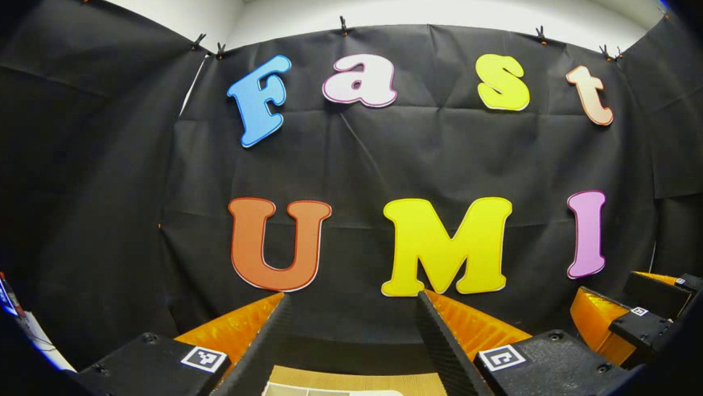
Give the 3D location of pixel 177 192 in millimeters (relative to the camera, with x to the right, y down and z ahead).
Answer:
(-520, -12, 643)

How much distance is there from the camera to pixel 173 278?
0.617 metres

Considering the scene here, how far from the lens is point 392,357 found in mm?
582

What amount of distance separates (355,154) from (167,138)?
1.995 feet

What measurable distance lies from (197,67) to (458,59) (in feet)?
2.990

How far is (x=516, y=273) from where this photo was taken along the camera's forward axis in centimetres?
53.5

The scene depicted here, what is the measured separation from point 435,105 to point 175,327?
1134mm

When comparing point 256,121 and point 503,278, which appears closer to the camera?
point 503,278

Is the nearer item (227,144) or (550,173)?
(550,173)

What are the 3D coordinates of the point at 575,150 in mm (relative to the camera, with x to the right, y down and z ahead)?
(611, -141, 494)

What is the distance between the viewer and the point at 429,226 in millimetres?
584

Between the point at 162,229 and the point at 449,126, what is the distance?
88.7cm

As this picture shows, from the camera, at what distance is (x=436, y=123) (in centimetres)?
61.2

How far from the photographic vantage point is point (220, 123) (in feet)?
2.270

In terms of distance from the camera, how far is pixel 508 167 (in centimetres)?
56.7

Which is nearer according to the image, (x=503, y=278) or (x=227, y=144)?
(x=503, y=278)

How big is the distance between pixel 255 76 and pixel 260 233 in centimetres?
55.1

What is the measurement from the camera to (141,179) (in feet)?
1.868

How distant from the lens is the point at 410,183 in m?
0.601

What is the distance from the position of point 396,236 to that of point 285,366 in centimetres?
60.3

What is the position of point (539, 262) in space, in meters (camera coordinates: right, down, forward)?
(0.477, 0.195, 0.512)
